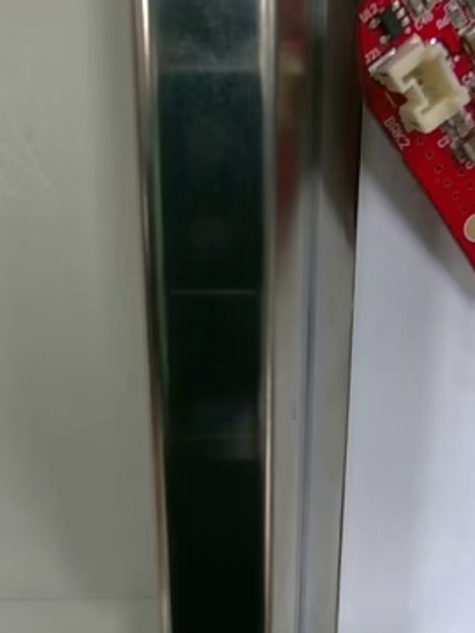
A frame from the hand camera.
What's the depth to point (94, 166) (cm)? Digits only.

9.5

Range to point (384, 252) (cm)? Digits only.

9.6

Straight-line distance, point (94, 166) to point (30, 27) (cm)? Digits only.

1.9

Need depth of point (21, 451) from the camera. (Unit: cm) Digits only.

10.7

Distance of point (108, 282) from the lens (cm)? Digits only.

9.9

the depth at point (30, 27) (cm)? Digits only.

9.0

